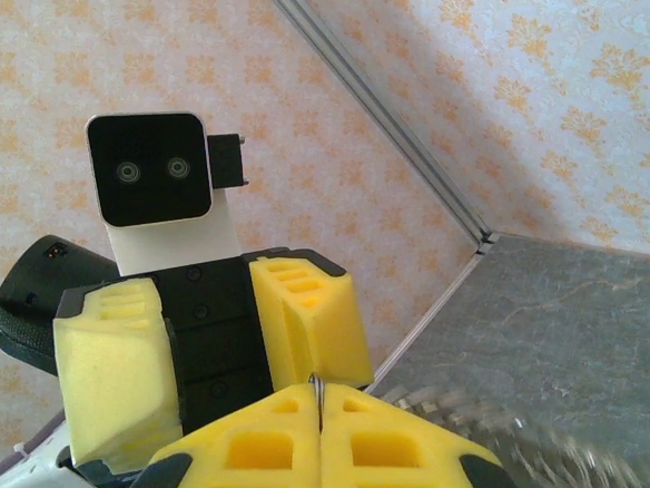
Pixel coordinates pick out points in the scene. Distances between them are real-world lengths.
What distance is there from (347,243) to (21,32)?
60.8 cm

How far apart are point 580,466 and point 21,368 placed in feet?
2.59

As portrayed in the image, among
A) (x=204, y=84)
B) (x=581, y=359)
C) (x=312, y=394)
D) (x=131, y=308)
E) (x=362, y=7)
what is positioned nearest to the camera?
(x=312, y=394)

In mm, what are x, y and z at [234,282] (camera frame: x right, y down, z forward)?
(-35, 15, 167)

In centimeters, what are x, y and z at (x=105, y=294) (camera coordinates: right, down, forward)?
(-6.6, 1.5, 13.1)

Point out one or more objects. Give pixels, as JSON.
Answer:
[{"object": "keyring", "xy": [317, 386]}]

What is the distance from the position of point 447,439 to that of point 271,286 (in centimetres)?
7.7

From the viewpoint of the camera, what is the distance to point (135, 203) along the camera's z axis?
0.16 metres

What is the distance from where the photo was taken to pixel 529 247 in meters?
0.76

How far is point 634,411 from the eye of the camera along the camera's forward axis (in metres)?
0.46

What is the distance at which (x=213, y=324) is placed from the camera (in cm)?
16.1

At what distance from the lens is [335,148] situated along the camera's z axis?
79.8 centimetres

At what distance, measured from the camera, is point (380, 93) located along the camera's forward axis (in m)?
0.78

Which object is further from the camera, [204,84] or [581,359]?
[204,84]

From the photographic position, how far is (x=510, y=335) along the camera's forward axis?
0.65 metres

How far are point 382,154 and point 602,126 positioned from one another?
40.4 cm

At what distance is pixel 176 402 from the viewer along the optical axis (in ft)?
0.34

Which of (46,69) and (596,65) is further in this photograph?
(46,69)
